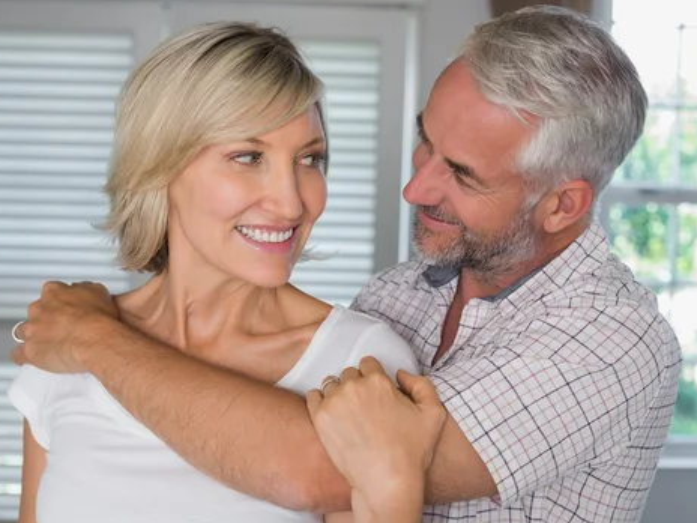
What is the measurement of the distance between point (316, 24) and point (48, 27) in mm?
879

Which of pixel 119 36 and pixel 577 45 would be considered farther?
pixel 119 36

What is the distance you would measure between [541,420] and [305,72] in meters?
0.60

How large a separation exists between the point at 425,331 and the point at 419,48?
196 centimetres

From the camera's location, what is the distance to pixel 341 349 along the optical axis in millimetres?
1648

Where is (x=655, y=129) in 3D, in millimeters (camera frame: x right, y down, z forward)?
(1150, -492, 4181)

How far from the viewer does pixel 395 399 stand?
1421mm

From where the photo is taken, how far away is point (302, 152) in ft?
5.39

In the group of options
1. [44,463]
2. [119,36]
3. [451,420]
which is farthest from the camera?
[119,36]

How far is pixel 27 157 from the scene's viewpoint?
3744 millimetres

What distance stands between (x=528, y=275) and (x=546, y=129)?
0.81 ft

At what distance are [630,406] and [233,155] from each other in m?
0.68

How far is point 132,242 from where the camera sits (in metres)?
1.81

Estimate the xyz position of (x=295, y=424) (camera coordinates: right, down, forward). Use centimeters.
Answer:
(-7, 21, 145)

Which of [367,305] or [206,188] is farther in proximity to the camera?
[367,305]

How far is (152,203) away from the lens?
1.74 meters

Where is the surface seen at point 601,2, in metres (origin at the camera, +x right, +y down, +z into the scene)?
(0.84, -0.86, 3.73)

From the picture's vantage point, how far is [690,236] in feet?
13.8

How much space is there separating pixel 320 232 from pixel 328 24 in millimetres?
691

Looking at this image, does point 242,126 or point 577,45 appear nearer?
point 242,126

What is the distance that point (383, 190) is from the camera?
148 inches

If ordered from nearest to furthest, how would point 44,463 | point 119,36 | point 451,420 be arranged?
point 451,420
point 44,463
point 119,36

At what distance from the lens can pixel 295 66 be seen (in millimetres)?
1624
